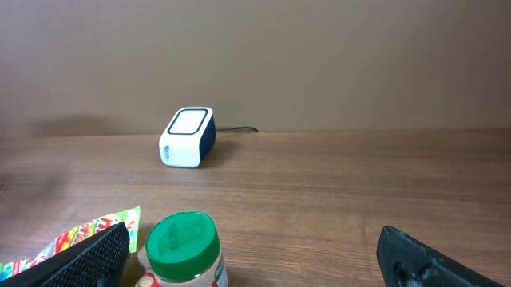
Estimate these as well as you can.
L/R offset to the jar: Left: 59 mm.
end effector to the jar axial: 89 mm.
